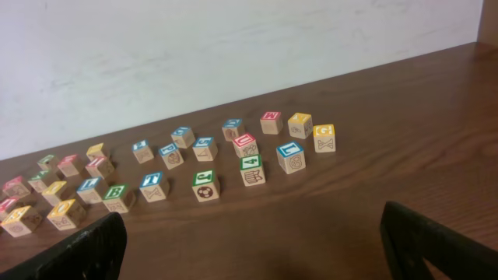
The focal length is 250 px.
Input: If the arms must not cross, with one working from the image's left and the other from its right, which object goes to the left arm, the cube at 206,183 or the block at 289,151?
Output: the cube
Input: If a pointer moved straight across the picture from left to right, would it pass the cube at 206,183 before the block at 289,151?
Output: yes
